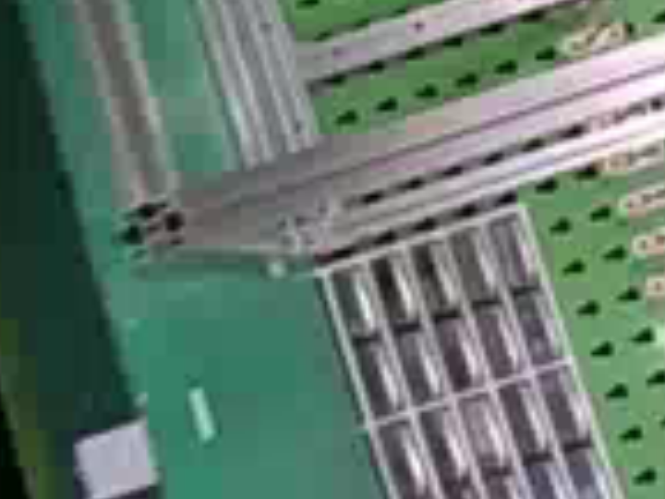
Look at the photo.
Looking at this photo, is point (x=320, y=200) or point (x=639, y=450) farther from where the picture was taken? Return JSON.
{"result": "point (x=639, y=450)"}

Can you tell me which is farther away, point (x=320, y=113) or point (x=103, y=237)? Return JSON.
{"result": "point (x=320, y=113)"}

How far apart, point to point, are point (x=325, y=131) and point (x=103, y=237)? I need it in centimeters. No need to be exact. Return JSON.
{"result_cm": 87}

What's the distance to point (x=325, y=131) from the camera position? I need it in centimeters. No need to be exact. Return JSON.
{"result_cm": 119}

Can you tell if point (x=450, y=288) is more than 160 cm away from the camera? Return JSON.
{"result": false}

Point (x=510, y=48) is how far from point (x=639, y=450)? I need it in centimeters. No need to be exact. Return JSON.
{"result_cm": 49}

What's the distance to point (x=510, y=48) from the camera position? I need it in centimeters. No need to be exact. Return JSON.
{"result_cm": 117}

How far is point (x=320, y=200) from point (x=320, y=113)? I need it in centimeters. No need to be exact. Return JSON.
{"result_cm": 85}

